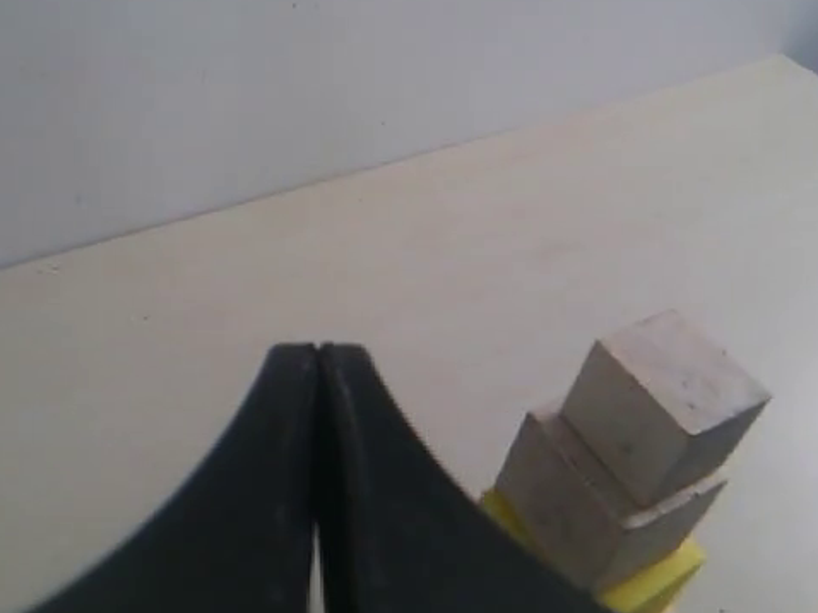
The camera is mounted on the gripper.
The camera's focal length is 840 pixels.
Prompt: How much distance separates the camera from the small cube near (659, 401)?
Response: 10.1 in.

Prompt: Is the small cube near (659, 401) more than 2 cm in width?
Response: Yes.

